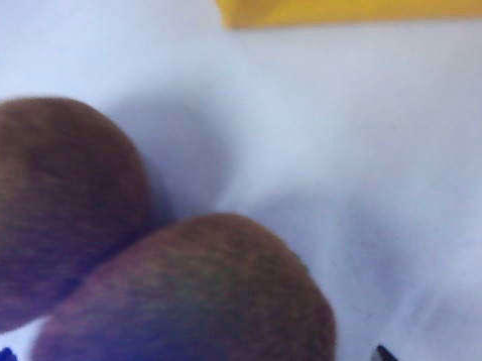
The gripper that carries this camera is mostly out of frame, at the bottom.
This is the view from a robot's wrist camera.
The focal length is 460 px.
Operator: For a straight-on approach to the plain kiwifruit seen at x=192, y=330, what lateral and vertical repositioning does the gripper need first?
Robot: 0.0 in to the left and 0.3 in up.
